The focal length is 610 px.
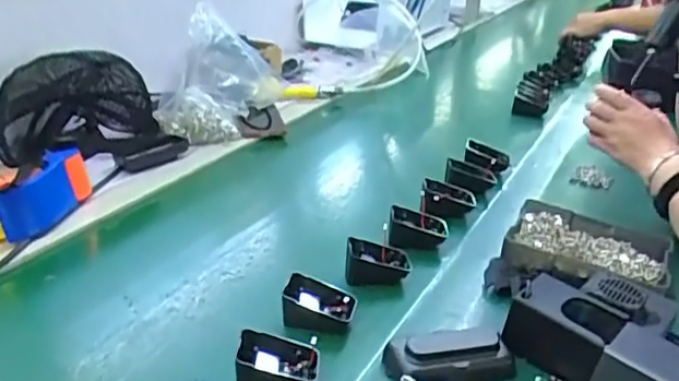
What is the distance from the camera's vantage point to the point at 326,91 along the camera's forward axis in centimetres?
124.4

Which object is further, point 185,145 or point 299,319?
point 185,145

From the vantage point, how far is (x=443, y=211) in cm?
78.2

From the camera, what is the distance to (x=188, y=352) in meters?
0.620

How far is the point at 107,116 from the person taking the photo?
0.989 m

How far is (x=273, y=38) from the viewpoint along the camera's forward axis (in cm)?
173.0

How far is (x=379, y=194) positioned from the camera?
101.1 centimetres

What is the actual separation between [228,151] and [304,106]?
0.957 feet

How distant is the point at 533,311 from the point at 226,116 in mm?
628

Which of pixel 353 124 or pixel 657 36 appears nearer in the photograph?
pixel 657 36

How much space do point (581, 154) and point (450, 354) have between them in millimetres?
571

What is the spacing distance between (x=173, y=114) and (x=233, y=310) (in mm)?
492

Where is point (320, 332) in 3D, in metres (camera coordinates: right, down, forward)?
(-0.018, 0.132, 0.564)

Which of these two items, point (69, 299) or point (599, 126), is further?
point (599, 126)

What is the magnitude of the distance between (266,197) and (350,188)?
167mm

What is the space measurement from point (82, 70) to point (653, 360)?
2.858 feet

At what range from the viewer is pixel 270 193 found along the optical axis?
1085 mm

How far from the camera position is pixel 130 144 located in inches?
39.29

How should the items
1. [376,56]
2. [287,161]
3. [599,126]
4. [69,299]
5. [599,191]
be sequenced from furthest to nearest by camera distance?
[376,56], [287,161], [599,191], [599,126], [69,299]

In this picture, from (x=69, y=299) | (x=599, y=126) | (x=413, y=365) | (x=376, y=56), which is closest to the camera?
(x=413, y=365)

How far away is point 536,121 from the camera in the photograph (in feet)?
3.964

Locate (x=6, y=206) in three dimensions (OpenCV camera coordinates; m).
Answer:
(-0.369, 0.018, 0.665)

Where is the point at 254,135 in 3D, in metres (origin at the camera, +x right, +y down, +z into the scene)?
(-0.149, -0.096, 1.070)
